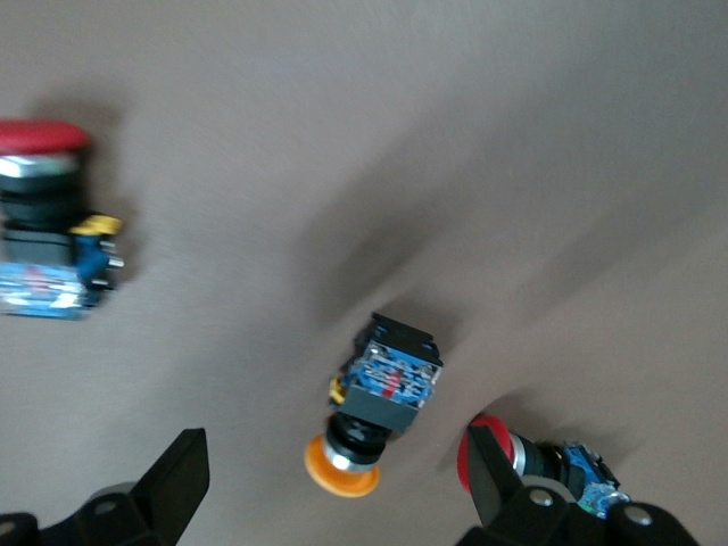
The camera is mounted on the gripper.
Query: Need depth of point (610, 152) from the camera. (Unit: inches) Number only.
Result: 7.0
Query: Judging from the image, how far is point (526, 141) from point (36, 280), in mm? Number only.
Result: 200
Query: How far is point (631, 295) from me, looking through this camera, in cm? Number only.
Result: 20.2
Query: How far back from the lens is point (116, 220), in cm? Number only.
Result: 19.0
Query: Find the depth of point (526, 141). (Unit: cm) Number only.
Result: 17.7
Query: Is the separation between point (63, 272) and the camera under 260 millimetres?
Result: Yes.
